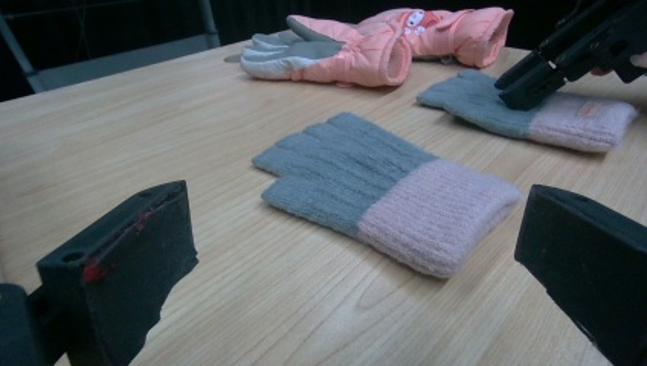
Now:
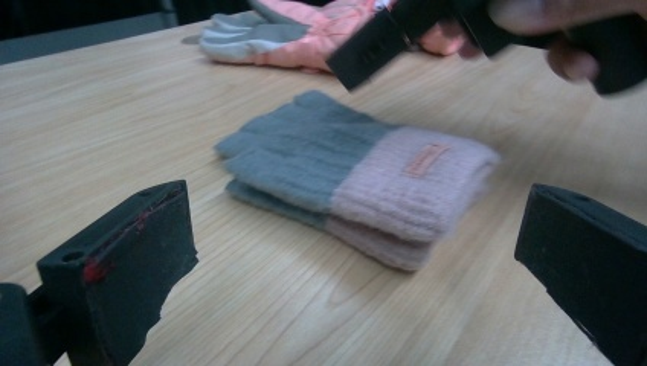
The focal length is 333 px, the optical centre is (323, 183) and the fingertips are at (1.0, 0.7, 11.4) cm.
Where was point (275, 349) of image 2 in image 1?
[304, 348]
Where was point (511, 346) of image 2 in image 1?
[544, 359]
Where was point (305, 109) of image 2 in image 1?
[337, 127]
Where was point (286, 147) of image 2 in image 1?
[318, 163]
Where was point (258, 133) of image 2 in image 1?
[292, 149]
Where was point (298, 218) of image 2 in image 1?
[330, 226]
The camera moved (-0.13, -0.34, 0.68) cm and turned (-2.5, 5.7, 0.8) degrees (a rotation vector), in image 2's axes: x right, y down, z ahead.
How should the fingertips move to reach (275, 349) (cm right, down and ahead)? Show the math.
Match in image 1: (304, 348)
Lens distortion: small
Corrected for the turn = (304, 348) rotated by (2.5, -5.7, -0.8) degrees = (273, 332)
Parallax in y = 332 - 349 = -17 px
Pixels from centre = 332 - 183 = 149 px
Depth = (focal length * move down - pixels from centre * move ahead) / parallax = (333 * (-0.34) - 149 * 0.68) / (-17) = (-113.22 - 101.32) / (-17) = -214.54 / (-17) = 12.6 cm
Right of the camera = (x - centre x) * depth / focal length = (275 - 323) * 12.6 / 333 = -1.8 cm
Down from the camera = (y - centre y) * depth / focal length = (349 - 183) * 12.6 / 333 = 6.3 cm
From the fingertips = (right, down, depth) - fingertips = (-1.8, 6.3, 12.6) - (1.0, 0.7, 11.4) = (-2.8, 5.6, 1.2) cm
Between the fingers? no
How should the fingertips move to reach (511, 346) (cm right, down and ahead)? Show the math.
Match in image 1: (544, 359)
Lens distortion: small
Corrected for the turn = (544, 359) rotated by (2.5, -5.7, -0.8) degrees = (497, 329)
Parallax in y = 329 - 346 = -17 px
Pixels from centre = 329 - 183 = 146 px
Depth = (focal length * move down - pixels from centre * move ahead) / parallax = (333 * (-0.34) - 146 * 0.68) / (-17) = (-113.22 - 99.28) / (-17) = -212.5 / (-17) = 12.5 cm
Right of the camera: about 7.2 cm
Down from the camera: about 6.2 cm
From the fingertips = (right, down, depth) - fingertips = (7.2, 6.2, 12.5) - (1.0, 0.7, 11.4) = (6.2, 5.5, 1.1) cm
Between the fingers? no
